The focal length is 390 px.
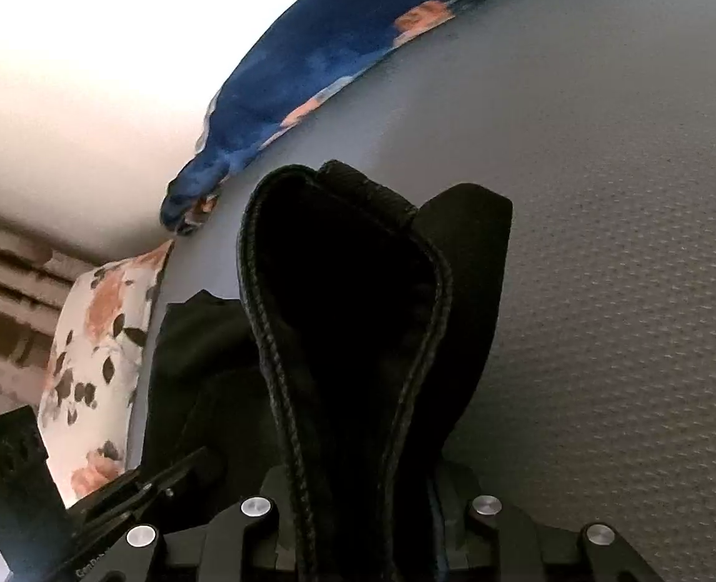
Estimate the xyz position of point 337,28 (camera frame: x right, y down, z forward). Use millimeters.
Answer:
(-23, -276, 336)

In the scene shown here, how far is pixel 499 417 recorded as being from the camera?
15.4cm

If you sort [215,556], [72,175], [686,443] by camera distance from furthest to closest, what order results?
1. [72,175]
2. [686,443]
3. [215,556]

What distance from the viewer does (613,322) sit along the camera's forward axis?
0.13 meters

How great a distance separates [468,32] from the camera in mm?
286

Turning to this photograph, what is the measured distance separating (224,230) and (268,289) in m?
0.48

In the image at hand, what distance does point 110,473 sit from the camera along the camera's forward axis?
0.58m

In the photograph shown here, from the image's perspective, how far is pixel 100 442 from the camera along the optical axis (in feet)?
1.98

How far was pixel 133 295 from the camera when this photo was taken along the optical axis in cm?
72.1

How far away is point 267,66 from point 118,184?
55.1 cm

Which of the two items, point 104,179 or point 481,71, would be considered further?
point 104,179

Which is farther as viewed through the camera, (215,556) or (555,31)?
(555,31)

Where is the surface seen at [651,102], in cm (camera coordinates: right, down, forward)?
(15.7, -10.9, 14.7)

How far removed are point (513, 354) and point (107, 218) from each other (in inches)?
40.66

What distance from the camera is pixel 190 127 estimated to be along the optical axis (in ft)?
1.92

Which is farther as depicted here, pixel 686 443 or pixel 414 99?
pixel 414 99

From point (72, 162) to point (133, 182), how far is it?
0.17 metres

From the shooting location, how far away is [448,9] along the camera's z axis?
298 millimetres

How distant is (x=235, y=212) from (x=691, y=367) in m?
0.54

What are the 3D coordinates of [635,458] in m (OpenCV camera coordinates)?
(0.104, 0.059, 0.106)

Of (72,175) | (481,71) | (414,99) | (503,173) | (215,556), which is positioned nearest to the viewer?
(215,556)

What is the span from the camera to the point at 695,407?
0.10m

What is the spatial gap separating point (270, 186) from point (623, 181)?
0.16 metres
